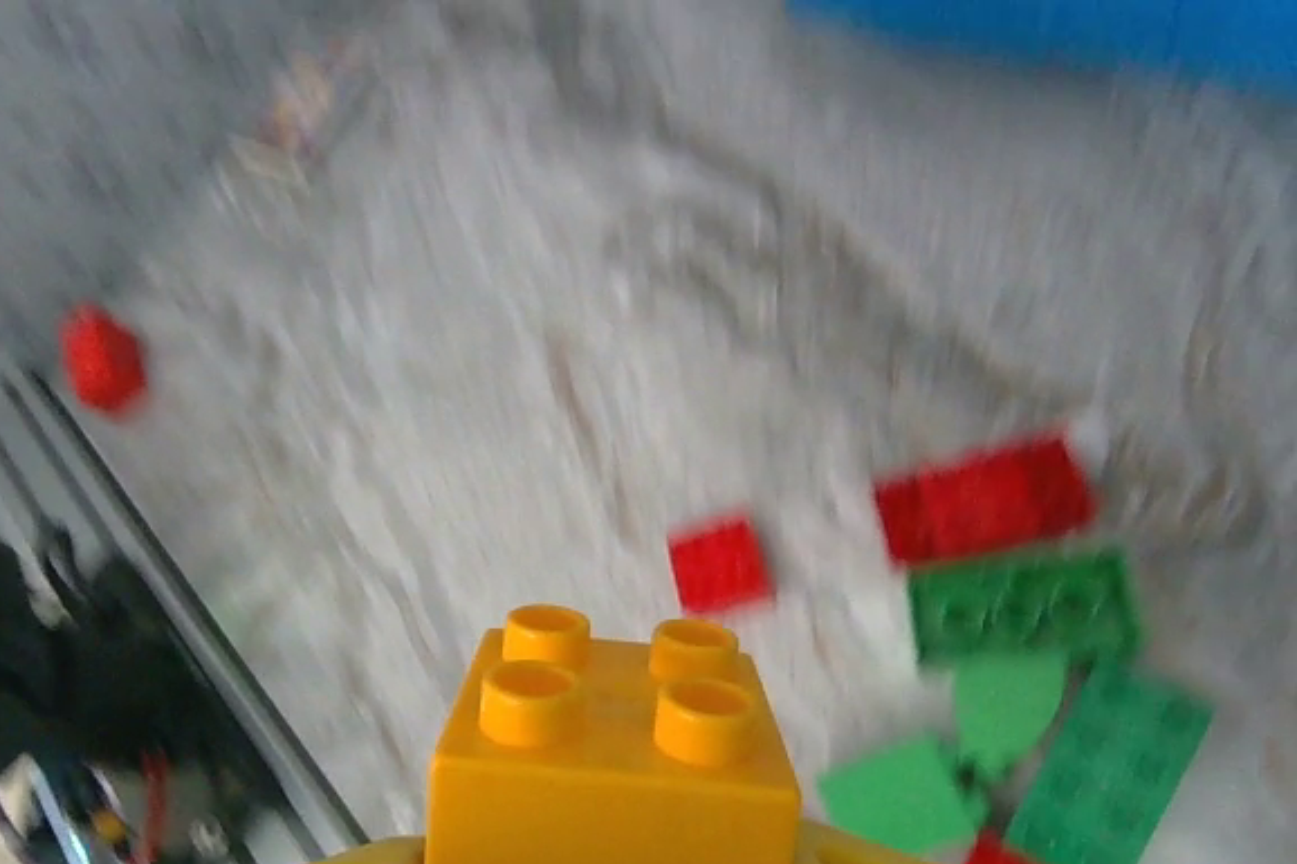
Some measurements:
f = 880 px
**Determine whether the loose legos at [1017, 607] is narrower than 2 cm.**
no

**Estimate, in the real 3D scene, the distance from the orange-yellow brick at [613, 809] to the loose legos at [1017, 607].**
23.6 cm

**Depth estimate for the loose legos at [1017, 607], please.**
27.0 cm

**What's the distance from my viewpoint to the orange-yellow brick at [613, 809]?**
7.4 cm

